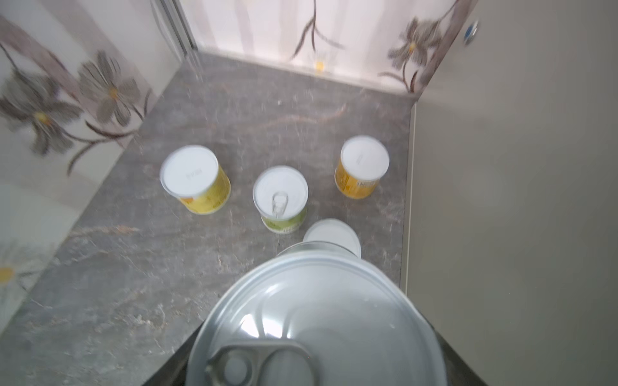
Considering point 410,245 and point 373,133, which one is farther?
point 373,133

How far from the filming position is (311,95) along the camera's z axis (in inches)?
18.03

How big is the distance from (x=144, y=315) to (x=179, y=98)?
1.162 ft

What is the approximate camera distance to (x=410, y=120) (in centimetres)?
45.2

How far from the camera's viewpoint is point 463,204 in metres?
0.228

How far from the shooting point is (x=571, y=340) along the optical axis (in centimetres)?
11.3

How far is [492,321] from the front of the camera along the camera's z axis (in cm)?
16.2

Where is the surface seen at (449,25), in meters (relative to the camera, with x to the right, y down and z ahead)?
(0.249, -0.290, 0.404)

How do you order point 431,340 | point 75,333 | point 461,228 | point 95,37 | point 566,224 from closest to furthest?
point 431,340 → point 566,224 → point 461,228 → point 75,333 → point 95,37

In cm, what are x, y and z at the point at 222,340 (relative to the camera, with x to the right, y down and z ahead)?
(-2.7, 4.0, 6.2)

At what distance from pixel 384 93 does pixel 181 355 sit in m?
0.523

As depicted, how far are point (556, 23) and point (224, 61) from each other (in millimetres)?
520

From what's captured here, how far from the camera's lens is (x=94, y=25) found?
333mm

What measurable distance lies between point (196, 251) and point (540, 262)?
0.365 metres

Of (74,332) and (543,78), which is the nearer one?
(543,78)

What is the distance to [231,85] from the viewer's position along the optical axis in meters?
0.451

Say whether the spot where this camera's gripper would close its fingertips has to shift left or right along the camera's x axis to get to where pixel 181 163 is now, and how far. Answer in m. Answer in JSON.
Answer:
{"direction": "left", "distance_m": 0.187}

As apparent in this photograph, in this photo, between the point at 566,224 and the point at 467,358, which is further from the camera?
the point at 467,358

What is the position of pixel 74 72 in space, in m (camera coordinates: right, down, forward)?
(-0.360, -0.164, 0.321)

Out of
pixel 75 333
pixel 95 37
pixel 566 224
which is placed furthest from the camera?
pixel 95 37

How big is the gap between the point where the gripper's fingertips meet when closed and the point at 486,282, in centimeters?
16.3

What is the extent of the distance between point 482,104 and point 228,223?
14.12 inches

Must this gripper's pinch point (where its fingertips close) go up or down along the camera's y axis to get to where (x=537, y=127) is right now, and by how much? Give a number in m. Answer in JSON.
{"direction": "up", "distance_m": 0.096}

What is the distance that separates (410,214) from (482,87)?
0.181 metres

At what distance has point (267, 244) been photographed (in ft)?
1.070

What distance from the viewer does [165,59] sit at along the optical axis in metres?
0.474

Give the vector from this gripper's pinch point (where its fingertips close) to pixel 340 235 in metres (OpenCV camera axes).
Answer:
(0.032, 0.003, 0.184)
